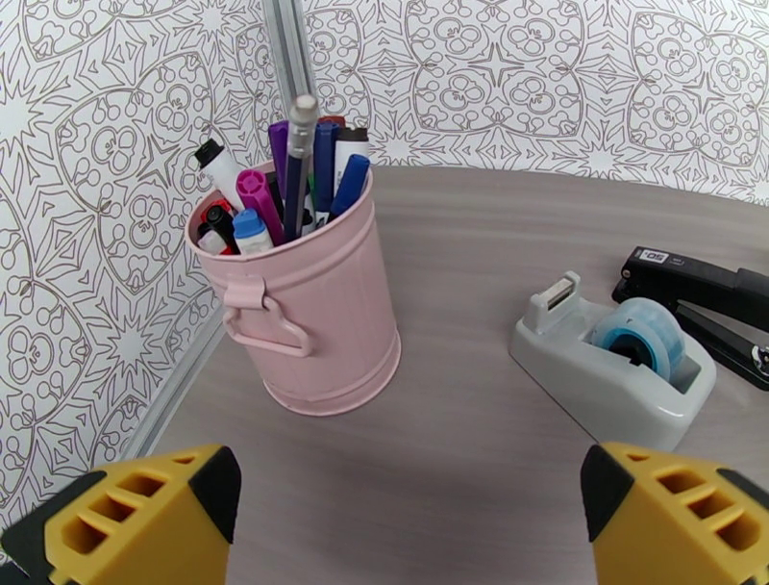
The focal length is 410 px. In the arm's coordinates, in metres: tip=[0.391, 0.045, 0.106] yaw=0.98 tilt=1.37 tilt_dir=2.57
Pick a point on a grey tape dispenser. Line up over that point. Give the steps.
Grey tape dispenser: at (614, 361)
Spot straight below the gripper: (423, 557)
Offset right in the image ≈ 0.096 m
Offset up in the image ≈ 0.068 m
Image right, in the arm's axes = (cos(yaw), sin(yaw)) = (cos(0.98), sin(0.98)) = (0.557, 0.830)
Image up, in the arm's axes = (-sin(yaw), cos(yaw)) = (-0.830, 0.557)
Move = offset right × image right + offset up × image up = 0.096 × (0.557, 0.830) + 0.068 × (-0.830, 0.557) = (-0.003, 0.118) m
Target = tip + move = (0.391, 0.045) + (-0.003, 0.118) = (0.388, 0.163) m
Distance to move = √((-0.003)² + 0.118²) = 0.118 m
Lined up to begin with (within 0.02 m)? 0.118 ≥ 0.02, so no
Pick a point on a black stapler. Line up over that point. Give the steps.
Black stapler: at (703, 290)
Spot straight below the gripper: (423, 557)
Offset right in the image ≈ 0.187 m
Offset up in the image ≈ 0.111 m
Image right, in the arm's axes = (cos(yaw), sin(yaw)) = (cos(0.98), sin(0.98)) = (0.557, 0.830)
Image up, in the arm's axes = (-sin(yaw), cos(yaw)) = (-0.830, 0.557)
Move = offset right × image right + offset up × image up = 0.187 × (0.557, 0.830) + 0.111 × (-0.830, 0.557) = (0.012, 0.217) m
Target = tip + move = (0.391, 0.045) + (0.012, 0.217) = (0.403, 0.262) m
Distance to move = √(0.012² + 0.217²) = 0.217 m
Lined up to begin with (within 0.02 m)? 0.217 ≥ 0.02, so no
